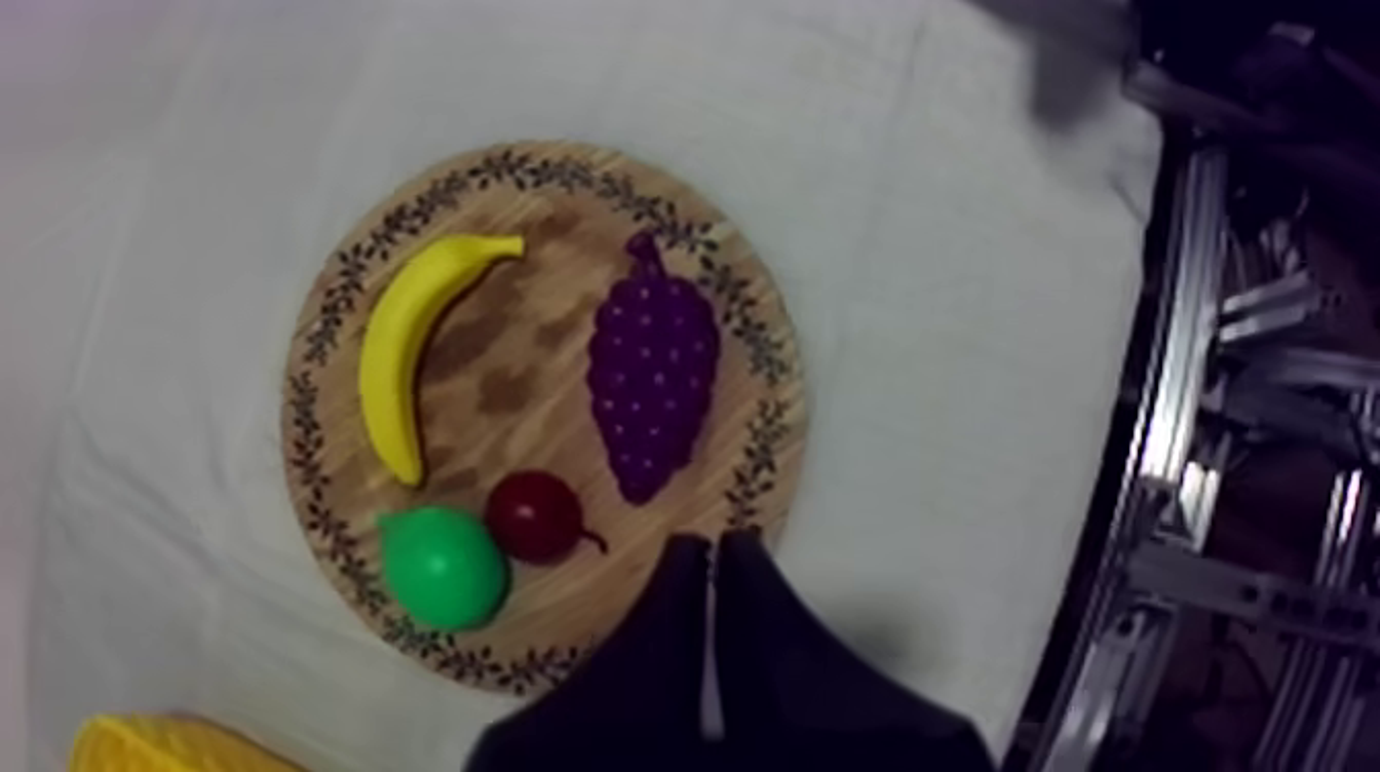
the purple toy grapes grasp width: 6.4 cm.
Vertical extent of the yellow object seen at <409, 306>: 3.9 cm.
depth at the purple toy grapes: 39.7 cm.
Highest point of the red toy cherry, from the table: 4.6 cm.
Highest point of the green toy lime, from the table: 6.0 cm.
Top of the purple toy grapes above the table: 5.3 cm.
